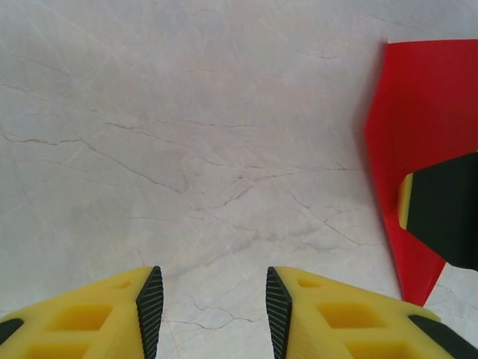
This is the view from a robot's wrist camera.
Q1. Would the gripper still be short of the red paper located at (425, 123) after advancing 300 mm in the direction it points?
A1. No

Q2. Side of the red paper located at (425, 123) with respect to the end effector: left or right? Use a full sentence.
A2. The red paper located at (425, 123) lies to the gripper's right.

